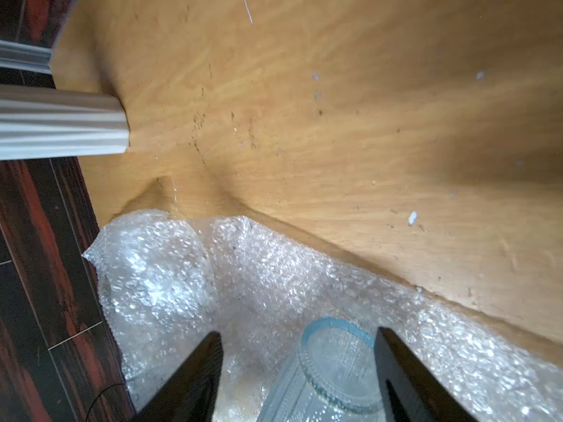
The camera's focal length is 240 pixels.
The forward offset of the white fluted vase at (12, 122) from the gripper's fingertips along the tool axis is 22 centimeters.
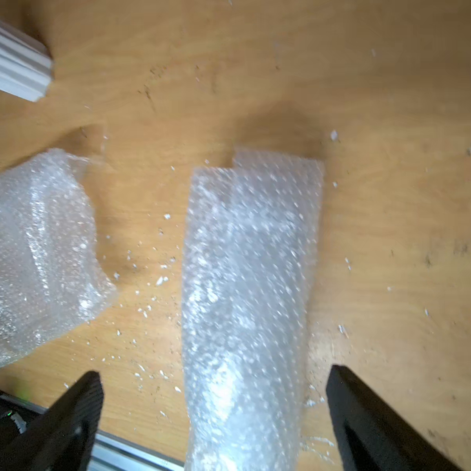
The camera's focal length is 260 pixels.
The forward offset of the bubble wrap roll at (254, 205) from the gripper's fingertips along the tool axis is 13 centimeters.
